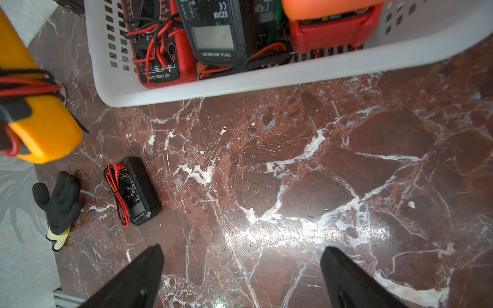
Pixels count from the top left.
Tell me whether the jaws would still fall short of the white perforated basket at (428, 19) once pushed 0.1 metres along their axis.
No.

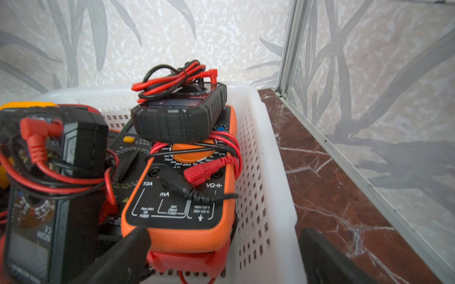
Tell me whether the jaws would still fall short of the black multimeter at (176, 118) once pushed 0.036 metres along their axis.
Yes.

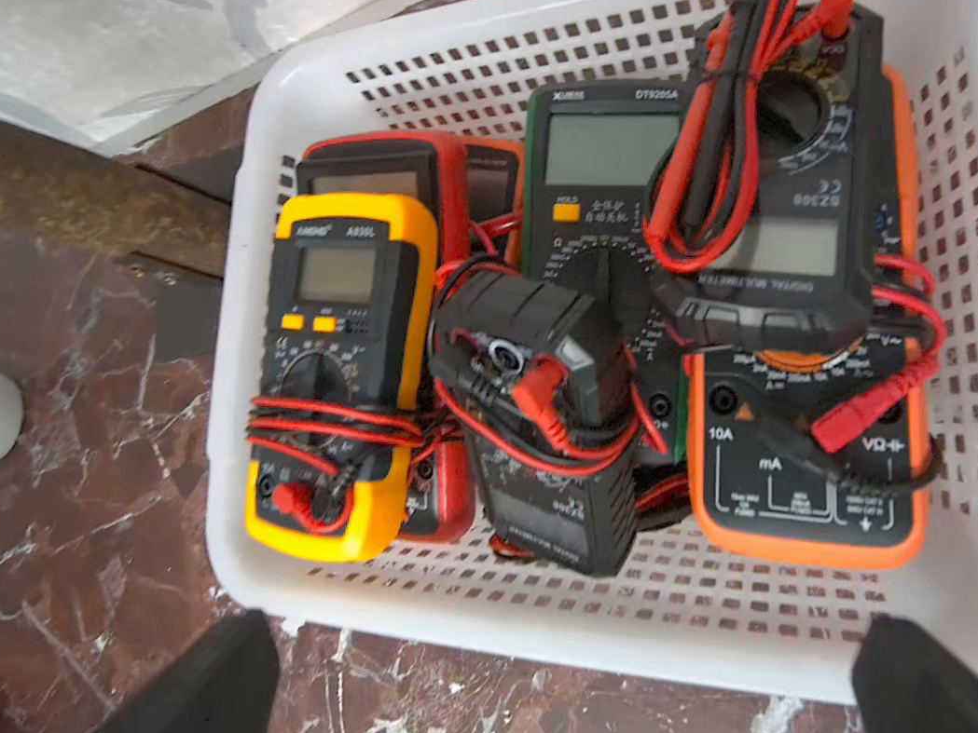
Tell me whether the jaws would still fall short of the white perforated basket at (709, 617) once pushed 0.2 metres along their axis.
No.

